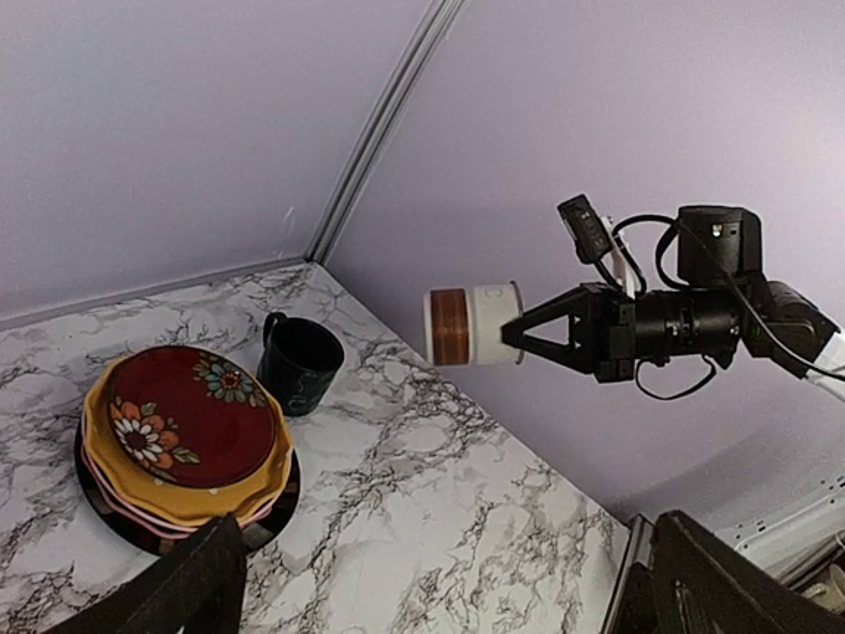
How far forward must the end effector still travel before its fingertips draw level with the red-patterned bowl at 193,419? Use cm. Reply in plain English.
In the pointing direction, the distance still to close between the jaws and the red-patterned bowl at 193,419 is 25.6 cm.
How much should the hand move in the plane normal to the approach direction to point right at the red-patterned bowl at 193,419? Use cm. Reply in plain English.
Aligning the claw with the red-patterned bowl at 193,419 in the end effector's frame takes 22.9 cm to the left and 18.4 cm down.
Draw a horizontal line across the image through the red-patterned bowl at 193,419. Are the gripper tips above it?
No.
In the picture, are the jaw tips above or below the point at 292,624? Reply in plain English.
In the picture, the jaw tips are above the point at 292,624.
